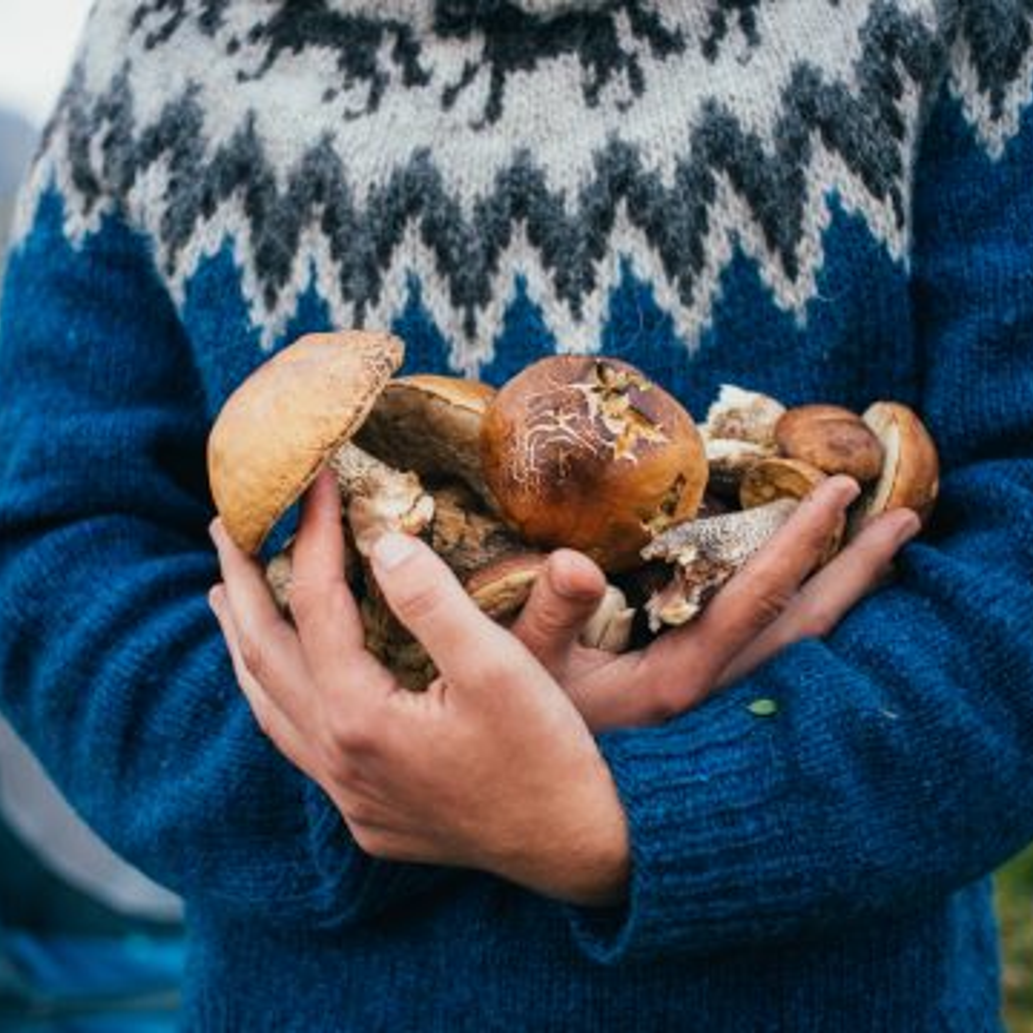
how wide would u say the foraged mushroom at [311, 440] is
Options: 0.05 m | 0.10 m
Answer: 0.10 m
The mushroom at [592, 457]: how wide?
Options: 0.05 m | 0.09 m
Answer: 0.09 m
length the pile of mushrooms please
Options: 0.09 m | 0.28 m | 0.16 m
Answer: 0.28 m
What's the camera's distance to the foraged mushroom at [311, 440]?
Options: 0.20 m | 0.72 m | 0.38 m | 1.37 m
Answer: 0.72 m
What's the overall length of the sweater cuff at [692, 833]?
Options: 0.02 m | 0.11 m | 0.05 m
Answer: 0.11 m
